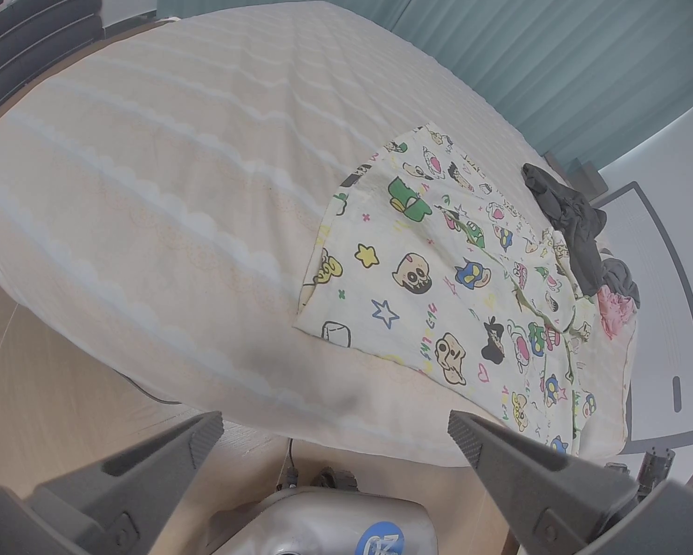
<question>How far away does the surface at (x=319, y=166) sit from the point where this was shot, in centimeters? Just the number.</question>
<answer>23.1</answer>
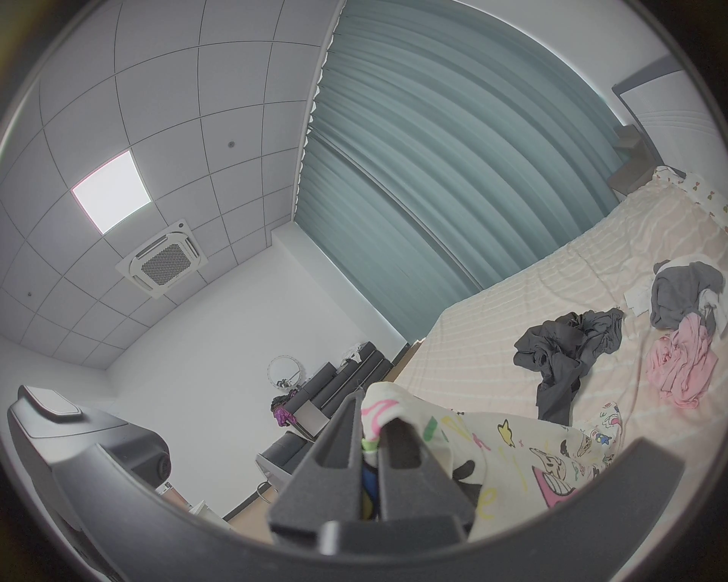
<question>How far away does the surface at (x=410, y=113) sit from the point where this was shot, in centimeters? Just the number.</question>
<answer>117.1</answer>
